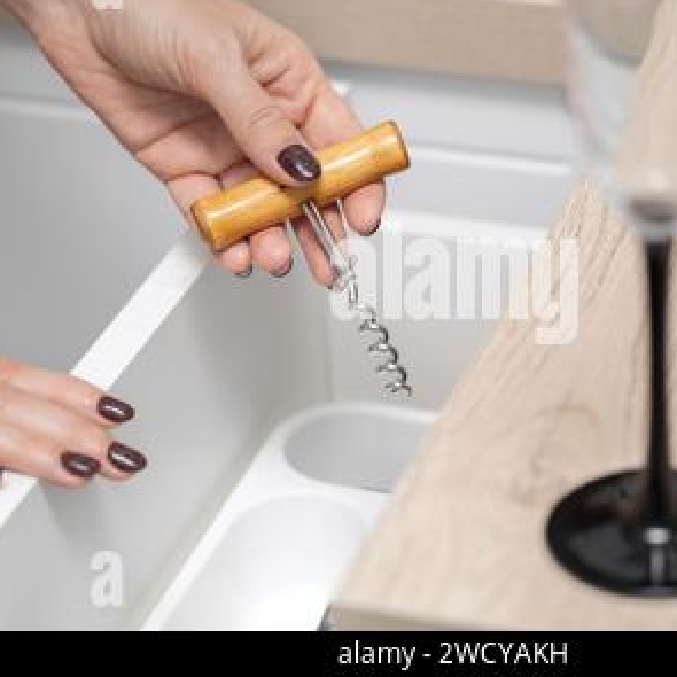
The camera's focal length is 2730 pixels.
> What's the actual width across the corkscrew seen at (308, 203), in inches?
About 3 in.
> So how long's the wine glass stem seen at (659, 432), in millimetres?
About 78 mm.
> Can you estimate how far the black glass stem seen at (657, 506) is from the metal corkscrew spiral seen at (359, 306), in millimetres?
About 321 mm.
